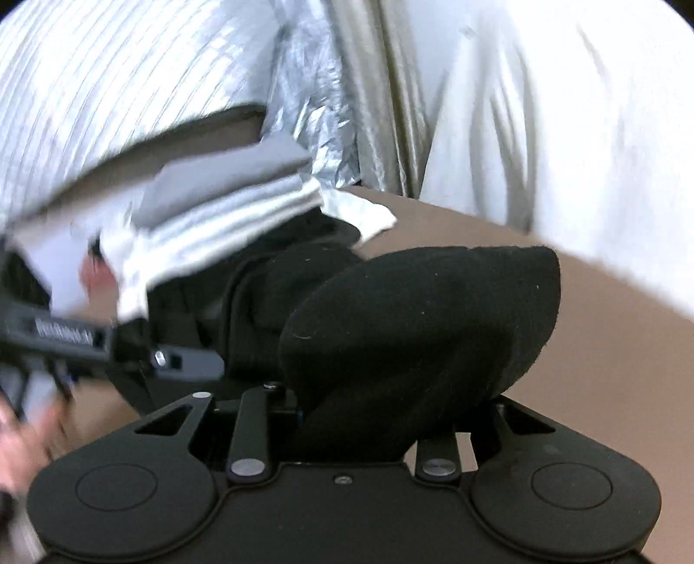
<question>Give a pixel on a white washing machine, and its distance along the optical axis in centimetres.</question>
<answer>No white washing machine in view.</answer>
<question>Point to a black garment, then give the depth in centimetres.</question>
<answer>(417, 330), 6.5 centimeters</answer>
<question>At which pixel can you see a brown desk, and how far away, in centimetres?</question>
<answer>(607, 347), 28.3 centimeters</answer>
